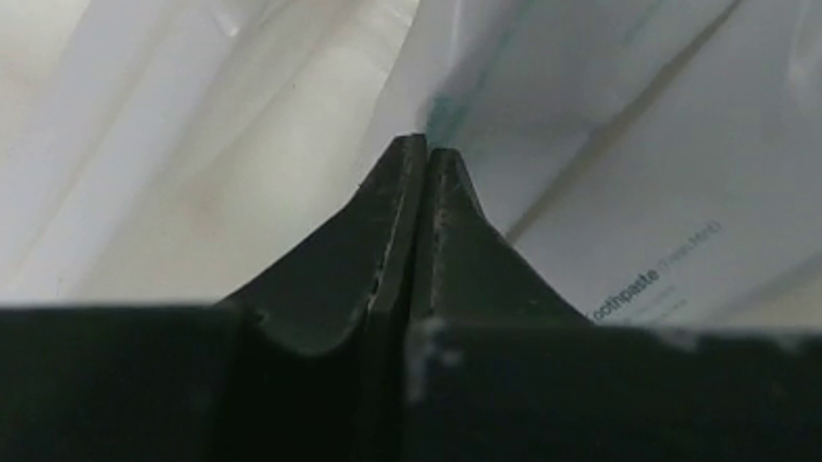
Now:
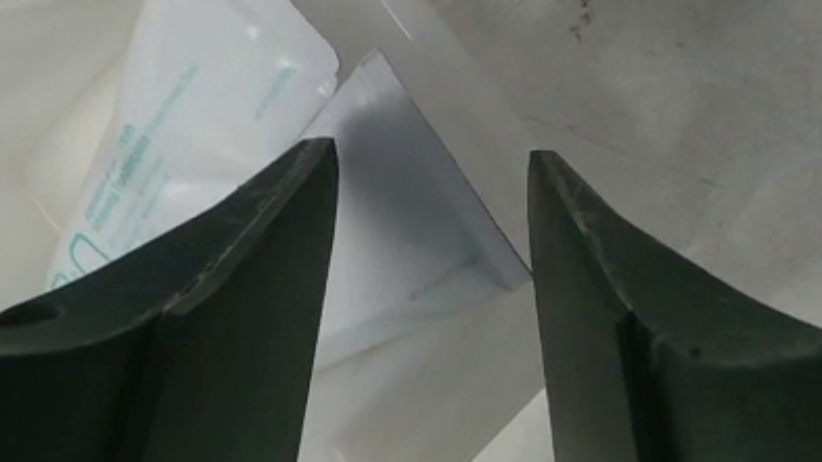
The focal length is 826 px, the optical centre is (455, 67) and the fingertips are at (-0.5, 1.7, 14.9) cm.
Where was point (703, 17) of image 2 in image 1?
out of view
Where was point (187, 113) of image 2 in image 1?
[519, 64]
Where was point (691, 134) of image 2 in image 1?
out of view
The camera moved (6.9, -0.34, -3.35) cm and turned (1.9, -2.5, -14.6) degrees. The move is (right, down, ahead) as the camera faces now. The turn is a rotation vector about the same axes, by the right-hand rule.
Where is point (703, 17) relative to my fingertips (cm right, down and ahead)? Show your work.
Same point in image 1: out of view, so can't triangulate
Estimated depth ≈ 17.4 cm
Right of the camera = (x − centre x) × depth ÷ focal length = (703 − 455) × 17.4 ÷ 826 = 5.2 cm
Down from the camera = (y − centre y) × depth ÷ focal length = (17 − 67) × 17.4 ÷ 826 = -1.1 cm
From the fingertips = (right, down, depth) − fingertips = (5.2, -1.1, 17.4) − (-0.5, 1.7, 14.9) = (5.7, -2.8, 2.5) cm
Between the fingers? no
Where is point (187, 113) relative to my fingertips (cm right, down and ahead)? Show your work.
Same point in image 1: (519, 64)
Lens distortion: small
Without the rotation = (519, 64) rotated by (-1.9, 2.5, 14.6) degrees = (550, 112)
Parallax in x = 550 − 187 = 363 px
Pixels from centre = 550 − 455 = 95 px
Depth = (focal length × move right − pixels from centre × move ahead) ÷ parallax = (826 × 6.9 − 95 × (-3.35)) ÷ 363 = (5699.4 − (-318.25)) ÷ 363 = 6017.65 ÷ 363 = 16.6 cm
Right of the camera = (x − centre x) × depth ÷ focal length = (187 − 455) × 16.6 ÷ 826 = -5.4 cm
Down from the camera = (y − centre y) × depth ÷ focal length = (113 − 67) × 16.6 ÷ 826 = 0.9 cm
From the fingertips = (right, down, depth) − fingertips = (-5.4, 0.9, 16.6) − (-0.5, 1.7, 14.9) = (-4.9, -0.8, 1.7) cm
Between the fingers? no
